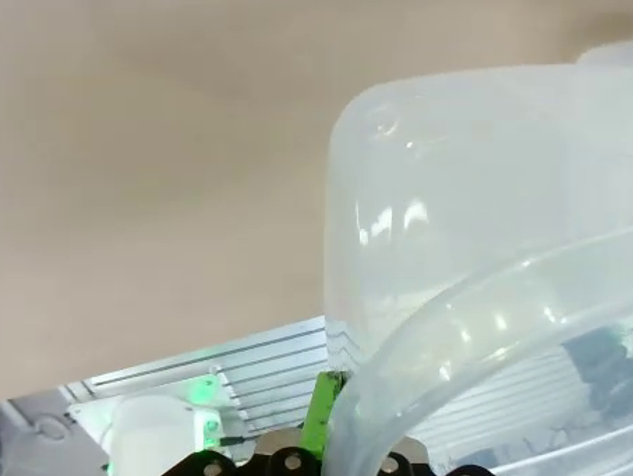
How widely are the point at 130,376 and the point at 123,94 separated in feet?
1.515

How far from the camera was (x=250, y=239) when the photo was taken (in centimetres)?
37.4

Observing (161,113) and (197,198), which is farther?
(197,198)

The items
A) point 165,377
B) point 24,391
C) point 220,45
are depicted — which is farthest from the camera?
point 165,377

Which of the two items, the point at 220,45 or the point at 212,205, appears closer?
the point at 220,45

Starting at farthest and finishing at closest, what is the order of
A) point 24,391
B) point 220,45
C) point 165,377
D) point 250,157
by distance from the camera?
point 165,377
point 24,391
point 250,157
point 220,45

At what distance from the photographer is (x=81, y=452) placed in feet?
6.089

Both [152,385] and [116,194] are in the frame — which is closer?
[116,194]

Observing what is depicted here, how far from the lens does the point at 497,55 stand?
310mm

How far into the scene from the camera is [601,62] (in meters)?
0.304

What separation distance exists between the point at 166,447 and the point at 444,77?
0.556 meters

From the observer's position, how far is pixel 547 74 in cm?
30.0

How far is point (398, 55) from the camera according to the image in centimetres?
30.9

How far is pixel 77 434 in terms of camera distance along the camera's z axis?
1.785m

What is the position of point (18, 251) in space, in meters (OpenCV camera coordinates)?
(-0.233, 0.007, 0.350)

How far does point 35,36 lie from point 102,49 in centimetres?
4.7

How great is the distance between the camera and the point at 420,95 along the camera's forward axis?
304 mm

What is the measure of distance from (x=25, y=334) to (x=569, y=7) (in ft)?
1.672

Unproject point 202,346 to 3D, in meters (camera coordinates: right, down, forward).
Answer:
(-0.100, 0.094, 0.428)

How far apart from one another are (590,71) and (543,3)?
2.23 inches

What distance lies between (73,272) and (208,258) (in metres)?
0.111

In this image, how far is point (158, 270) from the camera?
0.378m

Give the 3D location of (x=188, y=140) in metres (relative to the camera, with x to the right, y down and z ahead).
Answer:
(-0.084, -0.065, 0.324)
